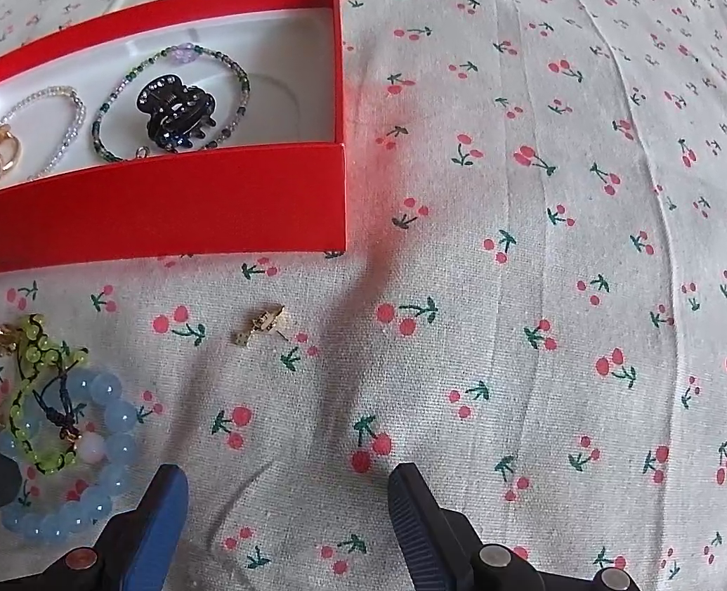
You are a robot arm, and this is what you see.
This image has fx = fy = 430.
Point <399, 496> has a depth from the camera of 10.4 centimeters.
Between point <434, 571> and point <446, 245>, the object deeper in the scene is point <446, 245>.
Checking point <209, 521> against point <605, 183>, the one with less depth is point <209, 521>.
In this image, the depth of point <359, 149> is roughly 16.5 centimeters.
